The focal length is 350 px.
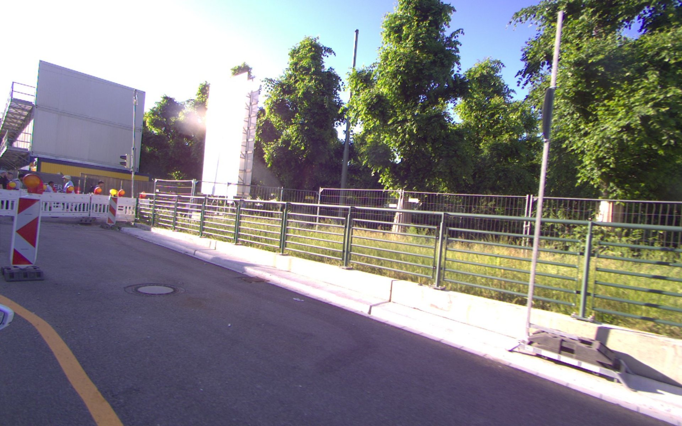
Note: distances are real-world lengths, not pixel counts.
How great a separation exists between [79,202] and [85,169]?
9.25m

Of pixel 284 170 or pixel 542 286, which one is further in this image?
pixel 284 170

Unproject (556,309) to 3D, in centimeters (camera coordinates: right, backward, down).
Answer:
(316, -518, 124)

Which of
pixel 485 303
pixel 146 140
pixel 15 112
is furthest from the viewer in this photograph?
pixel 146 140

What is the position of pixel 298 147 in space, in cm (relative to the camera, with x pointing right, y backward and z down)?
(-213, -1686, -350)

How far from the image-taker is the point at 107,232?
505 inches

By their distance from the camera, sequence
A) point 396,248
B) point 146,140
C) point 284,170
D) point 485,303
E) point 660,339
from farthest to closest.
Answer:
point 146,140, point 284,170, point 396,248, point 485,303, point 660,339

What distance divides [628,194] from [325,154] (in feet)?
39.7

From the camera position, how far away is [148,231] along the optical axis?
13.5m

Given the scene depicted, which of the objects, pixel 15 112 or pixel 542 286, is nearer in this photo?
pixel 542 286

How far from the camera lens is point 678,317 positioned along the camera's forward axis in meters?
4.53

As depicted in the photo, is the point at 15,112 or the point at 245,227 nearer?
the point at 245,227

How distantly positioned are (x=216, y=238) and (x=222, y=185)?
4484 mm

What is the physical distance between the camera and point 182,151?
26.8 m

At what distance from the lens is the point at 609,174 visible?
33.6 ft

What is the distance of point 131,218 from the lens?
1549 centimetres

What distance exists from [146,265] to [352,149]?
13839mm

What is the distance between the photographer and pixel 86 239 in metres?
10.4

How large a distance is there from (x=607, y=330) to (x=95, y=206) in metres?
17.6

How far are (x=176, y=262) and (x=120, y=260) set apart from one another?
112 centimetres

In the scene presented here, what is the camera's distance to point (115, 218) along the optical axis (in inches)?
549

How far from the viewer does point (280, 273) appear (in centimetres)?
772

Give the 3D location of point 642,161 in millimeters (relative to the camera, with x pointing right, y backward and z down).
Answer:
(8601, -10040, -1687)
